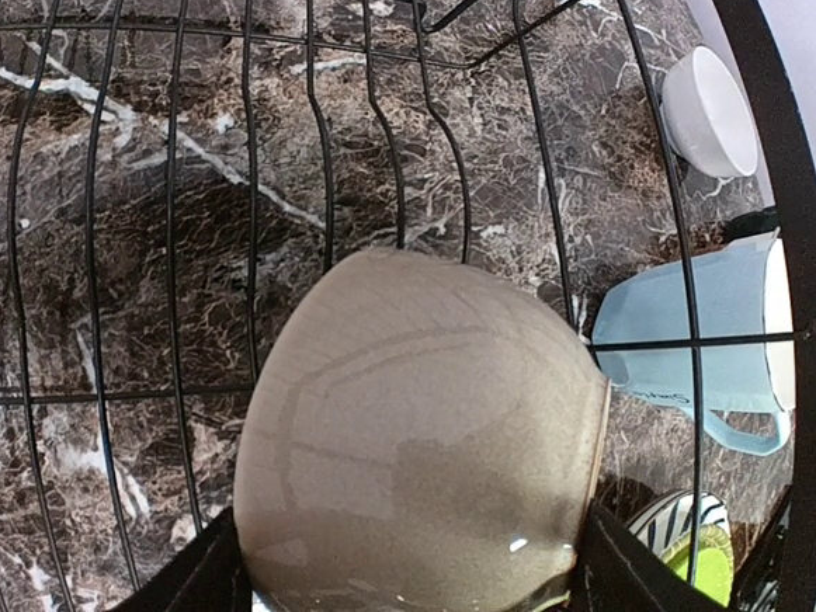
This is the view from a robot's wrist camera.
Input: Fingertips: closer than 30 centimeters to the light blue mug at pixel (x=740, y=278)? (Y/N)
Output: Y
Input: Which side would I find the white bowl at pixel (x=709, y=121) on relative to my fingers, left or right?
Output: Right, judging by the image.
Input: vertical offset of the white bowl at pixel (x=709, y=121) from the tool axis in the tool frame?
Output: It's 0.074 meters up in the gripper's frame.
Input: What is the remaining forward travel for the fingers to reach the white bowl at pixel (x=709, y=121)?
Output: 0.240 meters along the approach axis.
